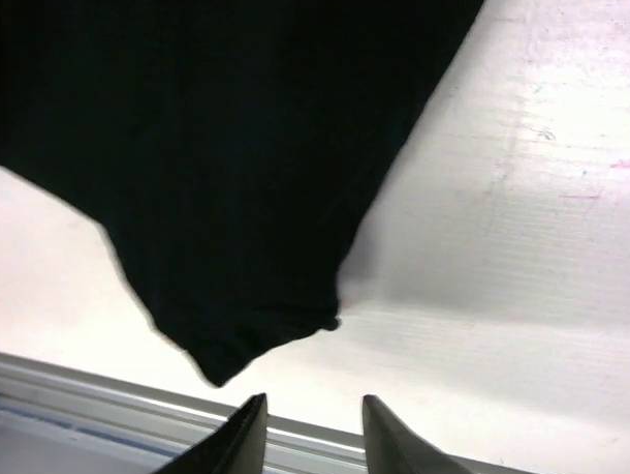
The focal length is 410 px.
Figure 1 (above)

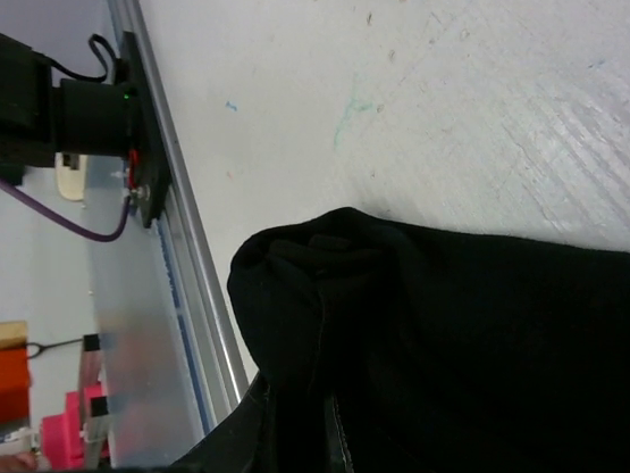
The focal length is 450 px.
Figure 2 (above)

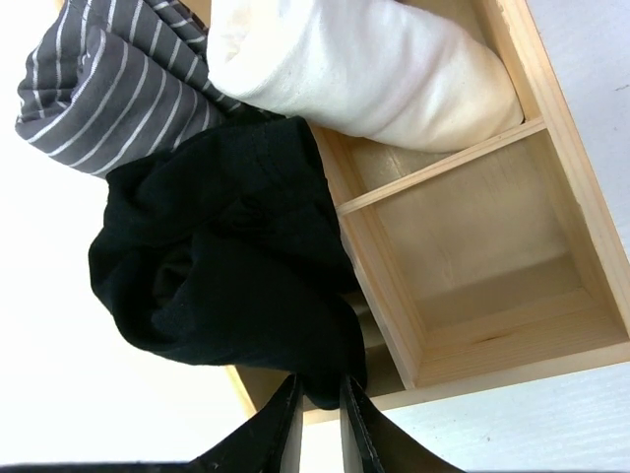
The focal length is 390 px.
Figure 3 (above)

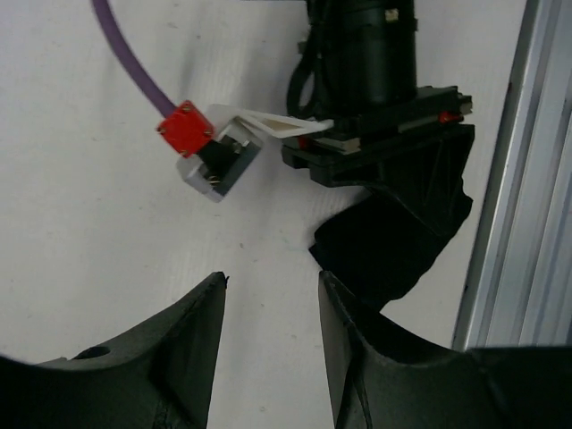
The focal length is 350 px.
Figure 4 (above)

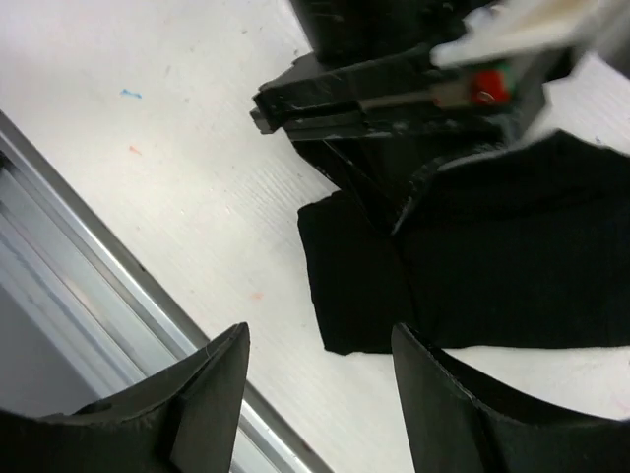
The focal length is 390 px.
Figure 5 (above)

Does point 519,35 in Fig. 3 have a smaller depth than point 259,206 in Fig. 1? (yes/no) yes
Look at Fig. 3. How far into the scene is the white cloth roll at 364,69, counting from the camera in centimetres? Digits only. 10.7
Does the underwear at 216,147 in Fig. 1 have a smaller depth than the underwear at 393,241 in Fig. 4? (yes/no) yes
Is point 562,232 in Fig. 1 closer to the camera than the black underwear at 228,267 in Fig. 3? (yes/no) no
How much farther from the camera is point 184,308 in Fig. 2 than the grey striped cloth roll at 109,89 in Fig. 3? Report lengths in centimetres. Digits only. 21.2
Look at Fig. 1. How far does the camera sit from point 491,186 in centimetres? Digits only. 15.4
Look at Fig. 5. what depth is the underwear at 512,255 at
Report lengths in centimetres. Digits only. 19.9
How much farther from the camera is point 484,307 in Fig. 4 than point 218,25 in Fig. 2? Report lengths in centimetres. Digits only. 5.9
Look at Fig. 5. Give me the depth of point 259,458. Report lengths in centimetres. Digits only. 26.6
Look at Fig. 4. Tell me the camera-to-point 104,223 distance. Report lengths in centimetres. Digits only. 26.0
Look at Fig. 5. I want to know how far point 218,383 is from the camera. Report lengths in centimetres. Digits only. 10.3
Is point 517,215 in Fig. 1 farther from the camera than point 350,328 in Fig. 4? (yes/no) yes
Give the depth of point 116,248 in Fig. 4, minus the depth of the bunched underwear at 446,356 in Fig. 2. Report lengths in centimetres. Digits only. 17.0
